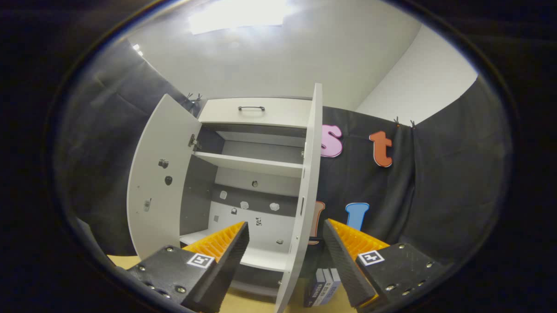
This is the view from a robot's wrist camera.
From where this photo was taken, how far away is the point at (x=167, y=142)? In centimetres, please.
The distance from the camera to the point at (x=167, y=142) is 41.9 cm.
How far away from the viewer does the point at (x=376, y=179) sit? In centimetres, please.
The point at (x=376, y=179) sits 74.4 cm from the camera.
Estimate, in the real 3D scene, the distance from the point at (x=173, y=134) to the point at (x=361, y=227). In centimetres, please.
The point at (x=173, y=134) and the point at (x=361, y=227) are 106.5 cm apart.
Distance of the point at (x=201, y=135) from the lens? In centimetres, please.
Measured from the camera, the point at (x=201, y=135) is 62.5 cm away.
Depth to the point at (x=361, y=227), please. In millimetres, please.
Seen from the camera, the point at (x=361, y=227) lies at a depth of 678 mm.
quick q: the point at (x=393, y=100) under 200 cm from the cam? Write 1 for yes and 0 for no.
1
